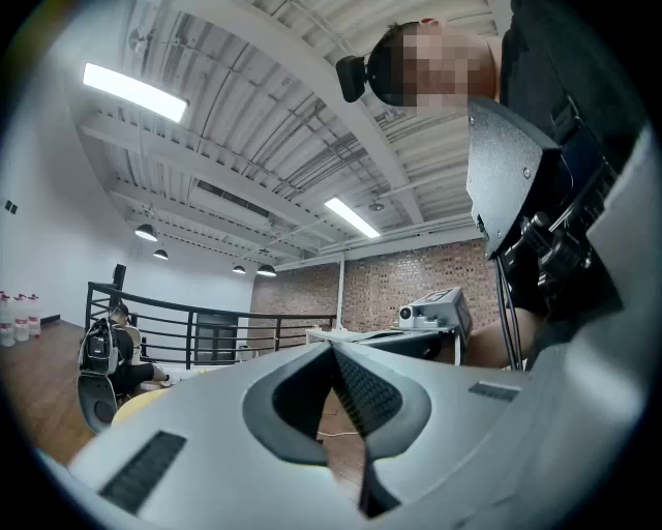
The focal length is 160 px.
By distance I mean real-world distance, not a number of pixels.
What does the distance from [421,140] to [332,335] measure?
4.25 m

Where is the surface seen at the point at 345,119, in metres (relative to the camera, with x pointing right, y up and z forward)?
(0.150, 1.801, 1.543)

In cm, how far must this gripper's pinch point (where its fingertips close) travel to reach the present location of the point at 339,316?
557.8

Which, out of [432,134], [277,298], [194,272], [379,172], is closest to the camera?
[432,134]

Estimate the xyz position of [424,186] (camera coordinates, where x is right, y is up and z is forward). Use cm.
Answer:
(202.1, 171.7, 300.8)

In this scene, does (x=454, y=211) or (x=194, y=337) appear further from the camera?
(x=454, y=211)

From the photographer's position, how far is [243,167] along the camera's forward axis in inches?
106.84

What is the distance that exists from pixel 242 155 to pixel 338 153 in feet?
6.10

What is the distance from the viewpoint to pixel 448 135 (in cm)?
178.5

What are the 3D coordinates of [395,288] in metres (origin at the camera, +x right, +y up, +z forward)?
(1.868, -0.749, 4.532)

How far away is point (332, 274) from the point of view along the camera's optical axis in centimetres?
600.2

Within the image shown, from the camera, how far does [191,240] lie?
15.876ft

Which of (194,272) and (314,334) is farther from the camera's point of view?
(194,272)

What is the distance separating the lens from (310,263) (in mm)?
6629

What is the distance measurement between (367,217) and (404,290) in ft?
7.87

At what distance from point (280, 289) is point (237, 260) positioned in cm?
251.9

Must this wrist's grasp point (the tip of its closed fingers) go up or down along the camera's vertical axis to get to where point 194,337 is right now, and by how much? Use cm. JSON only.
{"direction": "down", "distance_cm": 144.7}

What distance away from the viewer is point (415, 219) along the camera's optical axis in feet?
11.81

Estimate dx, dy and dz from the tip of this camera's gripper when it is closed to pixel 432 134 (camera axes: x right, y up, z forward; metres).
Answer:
(1.598, 2.163, 1.743)

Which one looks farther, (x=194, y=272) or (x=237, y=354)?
(x=194, y=272)

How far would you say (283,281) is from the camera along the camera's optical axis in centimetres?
754.2

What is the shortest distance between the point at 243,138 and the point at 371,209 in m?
2.71

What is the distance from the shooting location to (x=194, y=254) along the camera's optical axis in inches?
207.84

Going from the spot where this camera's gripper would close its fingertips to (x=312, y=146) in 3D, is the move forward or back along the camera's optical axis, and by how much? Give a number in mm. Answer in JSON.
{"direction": "forward", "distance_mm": 2288}

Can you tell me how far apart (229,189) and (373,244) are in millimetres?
4418

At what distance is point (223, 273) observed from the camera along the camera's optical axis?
20.194 ft

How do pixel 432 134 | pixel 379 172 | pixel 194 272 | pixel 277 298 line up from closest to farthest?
pixel 432 134, pixel 379 172, pixel 194 272, pixel 277 298
